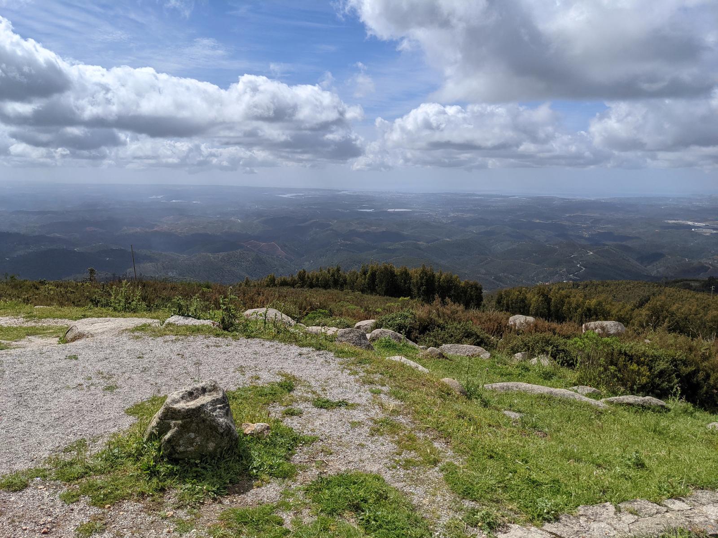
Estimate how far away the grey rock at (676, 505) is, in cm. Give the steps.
Edge pixels: (662, 502), (691, 508)
Physical size ≈ 35.4 cm
Apparent size = √((691 − 662)² + (508 − 502)²) = 30 px
Focal length ≈ 400 px
Depth = focal length × physical size / apparent size = 400 × 35.4 / 30 = 472.0 cm
